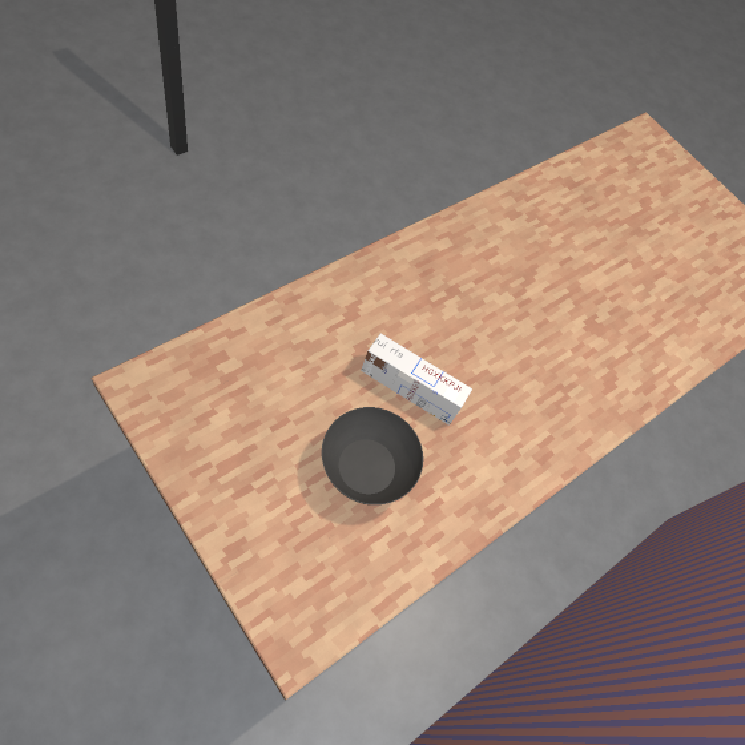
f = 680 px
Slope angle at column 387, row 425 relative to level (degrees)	60
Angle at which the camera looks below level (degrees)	61
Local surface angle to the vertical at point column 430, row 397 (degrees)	1
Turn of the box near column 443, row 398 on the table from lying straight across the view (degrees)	31
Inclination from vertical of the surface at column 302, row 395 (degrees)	90
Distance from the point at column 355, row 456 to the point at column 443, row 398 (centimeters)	15.1
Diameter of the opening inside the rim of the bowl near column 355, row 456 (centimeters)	13.9
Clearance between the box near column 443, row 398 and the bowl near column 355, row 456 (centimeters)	5.9
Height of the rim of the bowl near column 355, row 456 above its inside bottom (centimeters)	4.8
